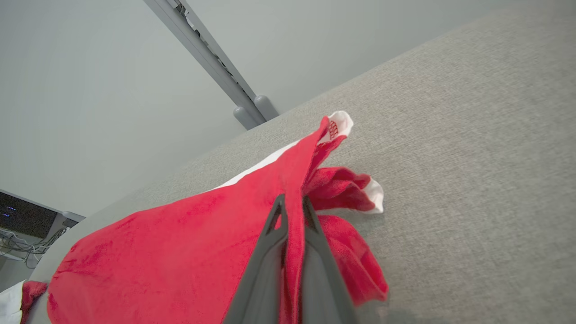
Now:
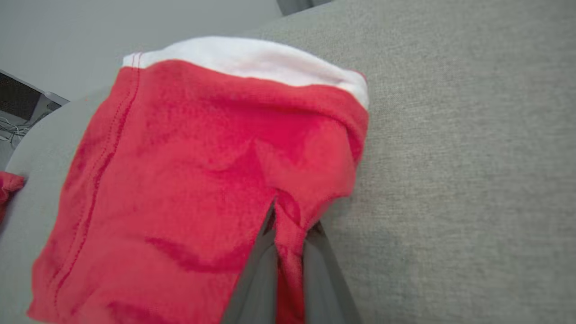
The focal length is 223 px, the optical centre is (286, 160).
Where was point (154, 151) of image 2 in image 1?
[135, 238]
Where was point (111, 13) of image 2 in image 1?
[121, 145]
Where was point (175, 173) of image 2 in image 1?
[147, 250]
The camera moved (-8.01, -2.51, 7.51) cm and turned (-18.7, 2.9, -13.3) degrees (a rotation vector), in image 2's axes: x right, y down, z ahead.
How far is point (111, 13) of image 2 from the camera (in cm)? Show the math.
Same point in image 1: (121, 145)
Lens distortion: too large to triangulate
Estimated depth: about 51.1 cm
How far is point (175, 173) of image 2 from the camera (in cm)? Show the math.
Same point in image 1: (147, 250)
Lens distortion: small
Corrected for the turn = (147, 250) rotated by (18.7, -2.9, 13.3) degrees = (130, 141)
Disparity in x = 130 - 175 = -45 px
Pixels from centre = 130 - 286 = -156 px
Depth = (focal length * move right - pixels from centre * move ahead) / disparity = (223 * (-8.01) - (-156) * 7.51) / (-45) = (-1786.23 - (-1171.56)) / (-45) = -614.67 / (-45) = 13.7 cm
